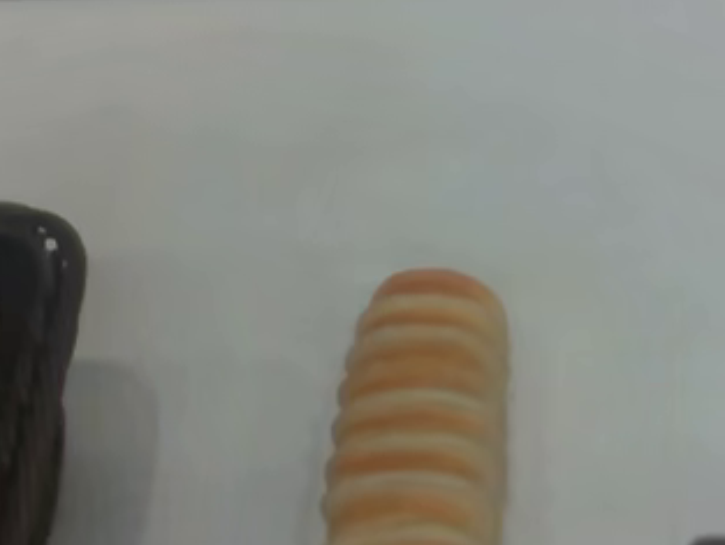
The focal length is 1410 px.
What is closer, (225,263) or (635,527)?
(635,527)

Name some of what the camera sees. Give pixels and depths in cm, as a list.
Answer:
- bread [415, 441]: 49.4 cm

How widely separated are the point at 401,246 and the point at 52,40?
0.248 m

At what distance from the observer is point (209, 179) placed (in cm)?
65.9

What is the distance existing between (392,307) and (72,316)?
12.3cm

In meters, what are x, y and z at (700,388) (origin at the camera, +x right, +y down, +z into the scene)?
(0.131, 0.045, 0.543)

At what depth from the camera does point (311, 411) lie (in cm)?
56.0

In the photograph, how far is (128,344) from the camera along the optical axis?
59.5 cm

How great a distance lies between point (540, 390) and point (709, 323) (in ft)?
0.247

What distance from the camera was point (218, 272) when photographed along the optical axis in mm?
617

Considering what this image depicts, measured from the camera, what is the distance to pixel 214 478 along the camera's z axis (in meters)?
0.544

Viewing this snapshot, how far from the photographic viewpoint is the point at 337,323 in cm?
58.9

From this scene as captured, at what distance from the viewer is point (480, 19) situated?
71.5 centimetres

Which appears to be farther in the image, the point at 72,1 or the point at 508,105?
the point at 72,1

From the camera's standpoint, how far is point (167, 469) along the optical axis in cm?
54.9

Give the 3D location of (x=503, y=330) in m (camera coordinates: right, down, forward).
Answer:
(0.056, 0.023, 0.553)

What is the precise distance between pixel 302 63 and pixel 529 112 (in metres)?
0.121

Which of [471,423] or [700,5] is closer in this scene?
[471,423]
